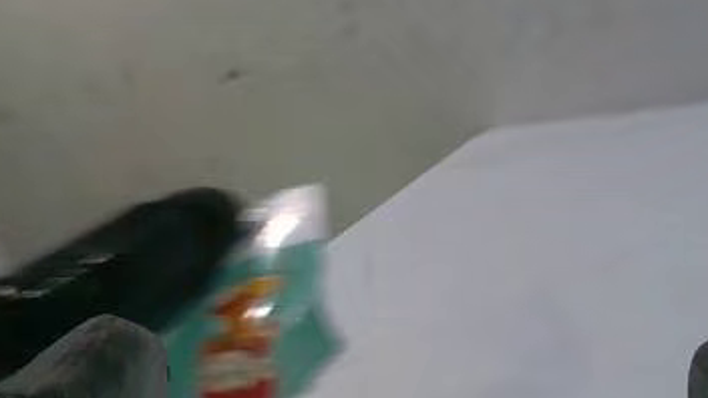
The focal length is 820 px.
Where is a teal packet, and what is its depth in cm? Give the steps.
Pixel: (248, 350)
Endpoints: (195, 305), (308, 381)
Span in the image = sqrt((308 - 195)^2 + (381 - 305)^2) = 136 px
Real span: about 3.7 cm
Distance = focal length * real span / span in the image = 820 * 3.7 / 136 = 22.3 cm
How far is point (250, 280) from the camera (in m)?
0.21
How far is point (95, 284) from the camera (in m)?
0.19
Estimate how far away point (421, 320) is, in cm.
48.2
